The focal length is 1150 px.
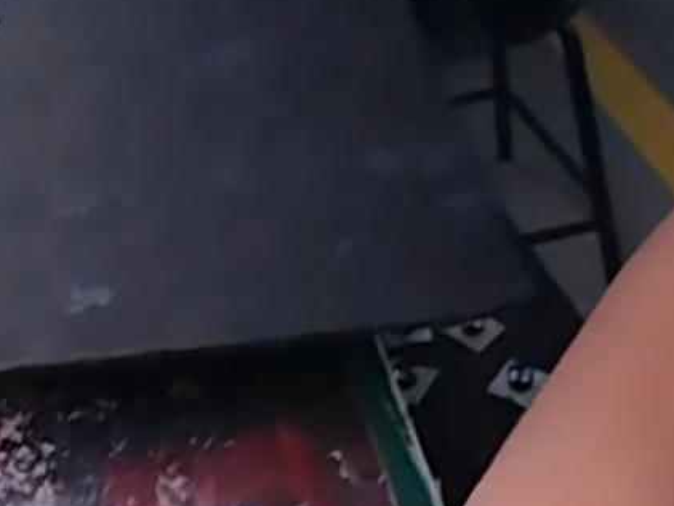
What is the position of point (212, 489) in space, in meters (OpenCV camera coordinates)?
(-0.042, 0.079, 0.385)

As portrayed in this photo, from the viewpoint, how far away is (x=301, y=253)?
1.374 ft

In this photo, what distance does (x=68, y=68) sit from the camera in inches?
20.70

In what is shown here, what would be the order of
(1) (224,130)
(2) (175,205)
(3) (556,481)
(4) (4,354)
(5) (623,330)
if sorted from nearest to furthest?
(3) (556,481), (5) (623,330), (4) (4,354), (2) (175,205), (1) (224,130)

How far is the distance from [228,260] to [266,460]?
0.07 meters

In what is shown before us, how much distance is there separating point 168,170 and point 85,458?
12.3cm

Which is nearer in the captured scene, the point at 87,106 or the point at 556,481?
the point at 556,481

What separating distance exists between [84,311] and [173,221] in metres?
0.06

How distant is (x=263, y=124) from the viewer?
1.620 feet

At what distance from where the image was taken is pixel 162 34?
1.804 feet

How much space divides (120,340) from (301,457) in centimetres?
7.3

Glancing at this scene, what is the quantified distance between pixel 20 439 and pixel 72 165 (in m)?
0.12

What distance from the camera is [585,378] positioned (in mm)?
316

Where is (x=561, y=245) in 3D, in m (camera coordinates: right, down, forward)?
(0.263, -0.009, 1.398)

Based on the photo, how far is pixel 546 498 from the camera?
27.2 centimetres

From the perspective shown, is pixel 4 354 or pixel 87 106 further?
pixel 87 106

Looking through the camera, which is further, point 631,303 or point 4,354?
point 4,354

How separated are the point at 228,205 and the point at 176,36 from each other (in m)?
0.14

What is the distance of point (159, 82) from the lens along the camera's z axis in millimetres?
514

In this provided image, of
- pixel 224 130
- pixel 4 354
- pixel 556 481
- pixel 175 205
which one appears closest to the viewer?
pixel 556 481

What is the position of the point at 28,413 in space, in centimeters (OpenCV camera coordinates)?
(-11.2, 5.8, 40.8)

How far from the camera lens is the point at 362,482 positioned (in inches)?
15.17

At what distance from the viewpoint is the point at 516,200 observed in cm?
142.7
